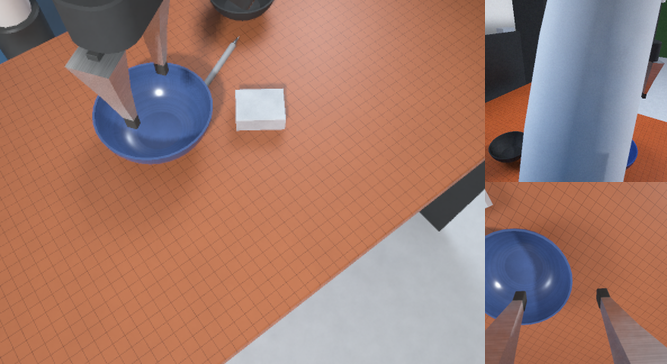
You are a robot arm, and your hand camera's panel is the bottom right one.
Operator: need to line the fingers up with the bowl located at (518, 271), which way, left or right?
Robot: I'd say left.
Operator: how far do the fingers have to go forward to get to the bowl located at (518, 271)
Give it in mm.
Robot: Approximately 168 mm.
